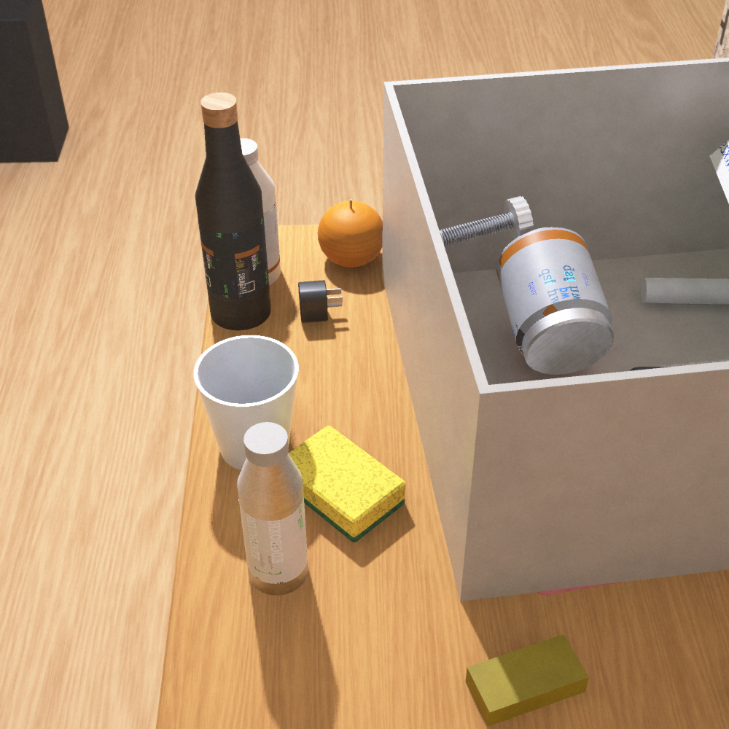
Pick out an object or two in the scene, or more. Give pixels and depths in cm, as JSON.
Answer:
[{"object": "bottle", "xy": [231, 222], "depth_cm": 96.9}, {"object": "block", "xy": [525, 679], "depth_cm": 75.4}]

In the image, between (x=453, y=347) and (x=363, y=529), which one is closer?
(x=453, y=347)

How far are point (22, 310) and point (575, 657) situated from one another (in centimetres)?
202.7

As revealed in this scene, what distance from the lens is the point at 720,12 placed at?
366.7 cm

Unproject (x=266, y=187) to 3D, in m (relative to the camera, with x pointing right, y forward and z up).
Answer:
(-0.094, 1.039, 0.169)

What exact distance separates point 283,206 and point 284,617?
6.938ft

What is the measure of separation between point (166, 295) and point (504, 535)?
1.902m

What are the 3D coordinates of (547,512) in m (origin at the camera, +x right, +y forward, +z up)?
(0.129, 0.765, -0.104)

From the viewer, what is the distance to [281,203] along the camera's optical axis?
2.849 metres

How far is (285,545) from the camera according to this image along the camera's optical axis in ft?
2.594

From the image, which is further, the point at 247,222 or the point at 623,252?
the point at 623,252

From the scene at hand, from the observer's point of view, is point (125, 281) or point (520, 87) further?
point (125, 281)

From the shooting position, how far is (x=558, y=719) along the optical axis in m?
0.752

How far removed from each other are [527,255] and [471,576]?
0.974 feet

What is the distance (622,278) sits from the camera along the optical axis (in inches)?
43.58

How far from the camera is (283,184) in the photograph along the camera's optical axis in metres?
2.911

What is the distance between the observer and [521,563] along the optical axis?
802mm

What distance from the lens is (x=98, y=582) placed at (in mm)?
1968
